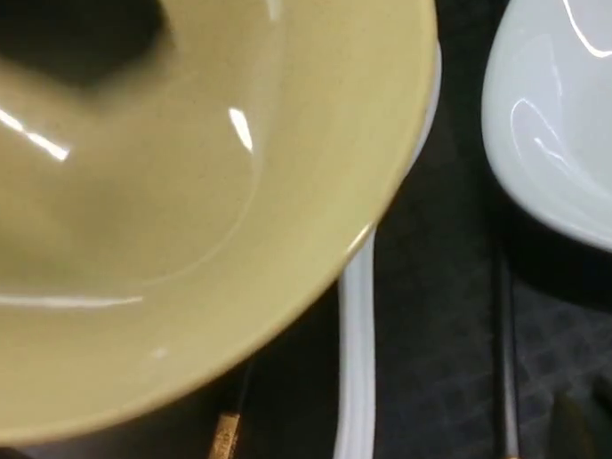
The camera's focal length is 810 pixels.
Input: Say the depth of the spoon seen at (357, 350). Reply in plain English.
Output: Close to 0.27m.
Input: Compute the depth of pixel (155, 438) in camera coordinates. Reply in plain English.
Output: 0.28m, roughly.
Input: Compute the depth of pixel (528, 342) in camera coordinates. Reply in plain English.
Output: 0.26m, roughly.
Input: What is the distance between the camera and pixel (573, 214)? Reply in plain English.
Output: Depth: 0.25m.
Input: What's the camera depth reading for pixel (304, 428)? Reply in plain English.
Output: The camera is 0.26m from pixel (304, 428).
